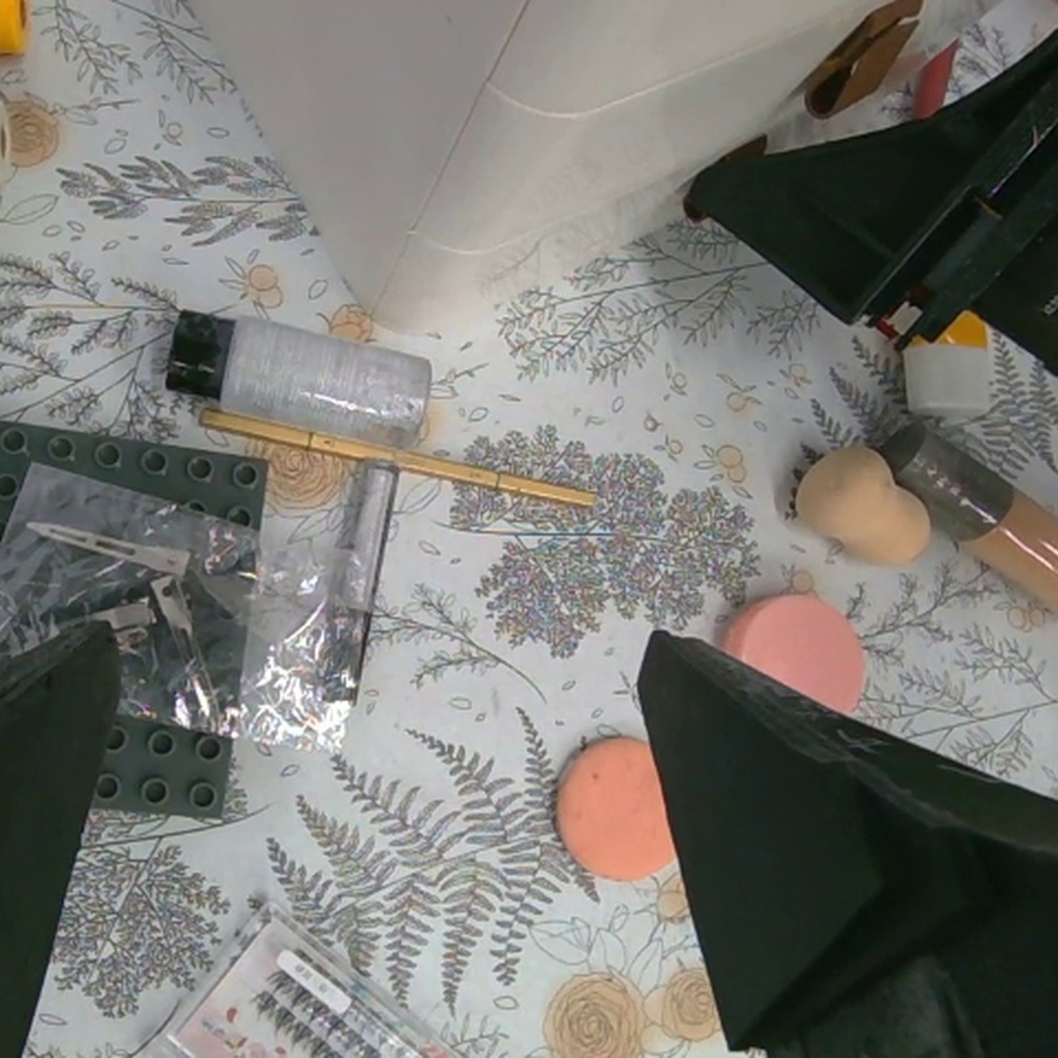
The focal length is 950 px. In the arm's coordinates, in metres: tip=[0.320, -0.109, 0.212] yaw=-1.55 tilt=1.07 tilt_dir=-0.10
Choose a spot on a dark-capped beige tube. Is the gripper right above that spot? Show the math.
Dark-capped beige tube: at (1039, 560)
Going straight down, the gripper lands at: (273, 689)
Offset right in the picture ≈ 0.307 m
Offset up in the picture ≈ 0.053 m
Picture right, in the arm's axes = (cos(yaw), sin(yaw)) = (cos(-1.55), sin(-1.55)) = (0.021, -1.000)
Picture up, in the arm's axes = (-sin(yaw), cos(yaw)) = (1.000, 0.021)
Move = offset right · picture right + offset up · picture up = 0.307 · (0.021, -1.000) + 0.053 · (1.000, 0.021) = (0.059, -0.306) m
New position = tip + move = (0.320, -0.109) + (0.059, -0.306) = (0.379, -0.415) m
Distance to move = √(0.059² + (-0.306)²) = 0.312 m
Lined up (within 0.02 m)? 0.312 ≥ 0.02, so no
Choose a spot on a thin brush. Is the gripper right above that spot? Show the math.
Thin brush: at (400, 455)
Going straight down, the gripper lands at: (273, 689)
Offset right in the picture ≈ 0.047 m
Offset up in the picture ≈ 0.088 m
Picture right, in the arm's axes = (cos(yaw), sin(yaw)) = (cos(-1.55), sin(-1.55)) = (0.021, -1.000)
Picture up, in the arm's axes = (-sin(yaw), cos(yaw)) = (1.000, 0.021)
Move = offset right · picture right + offset up · picture up = 0.047 · (0.021, -1.000) + 0.088 · (1.000, 0.021) = (0.089, -0.045) m
New position = tip + move = (0.320, -0.109) + (0.089, -0.045) = (0.409, -0.154) m
Distance to move = √(0.089² + (-0.045)²) = 0.100 m
Lined up (within 0.02 m)? 0.100 ≥ 0.02, so no
